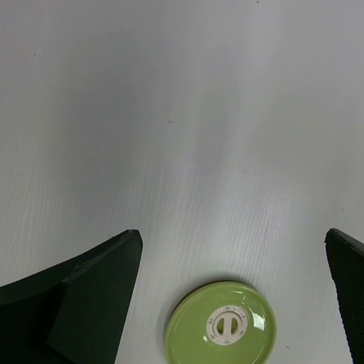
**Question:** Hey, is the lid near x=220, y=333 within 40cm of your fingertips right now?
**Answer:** Yes.

